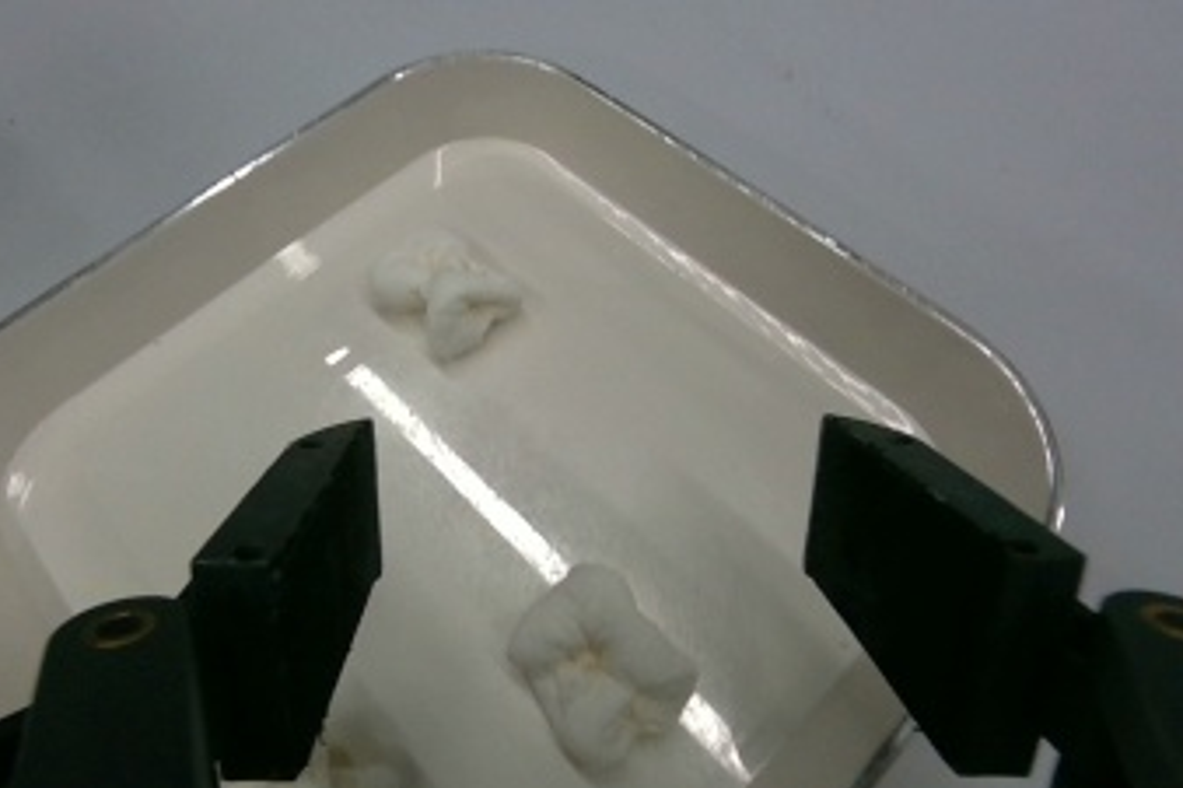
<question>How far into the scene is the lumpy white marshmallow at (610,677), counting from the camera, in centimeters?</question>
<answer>10.8 cm</answer>
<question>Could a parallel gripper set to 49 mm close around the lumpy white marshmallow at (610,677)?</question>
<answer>yes</answer>
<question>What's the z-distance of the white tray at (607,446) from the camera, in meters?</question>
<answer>0.136 m</answer>
